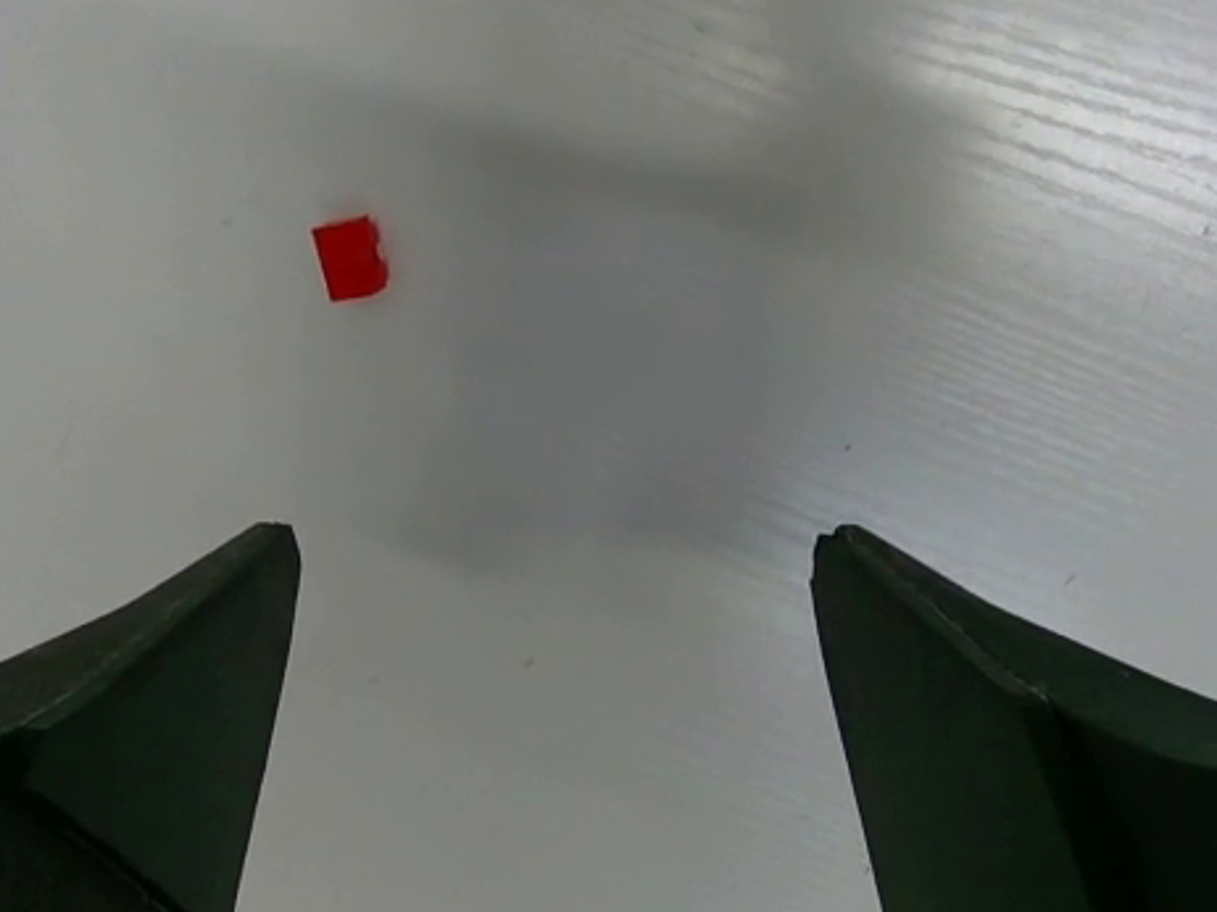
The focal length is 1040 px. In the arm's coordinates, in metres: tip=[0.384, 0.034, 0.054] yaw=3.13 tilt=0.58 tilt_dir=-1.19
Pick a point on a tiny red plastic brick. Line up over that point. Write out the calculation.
Tiny red plastic brick: pixel (351, 249)
Spot straight below the gripper: (636, 396)
Offset right in the picture ≈ -0.057 m
Offset up in the picture ≈ 0.029 m
Picture right, in the arm's axes = (cos(yaw), sin(yaw)) = (cos(3.13), sin(3.13)) = (-1.000, 0.012)
Picture up, in the arm's axes = (-sin(yaw), cos(yaw)) = (-0.012, -1.000)
Move = offset right × picture right + offset up × picture up = -0.057 × (-1.000, 0.012) + 0.029 × (-0.012, -1.000) = (0.057, -0.030) m
New position = tip + move = (0.384, 0.034) + (0.057, -0.030) = (0.441, 0.004) m
Distance to move = √(0.057² + (-0.030)²) = 0.064 m
Lined up before moving (within 0.02 m)? 0.064 ≥ 0.02, so no
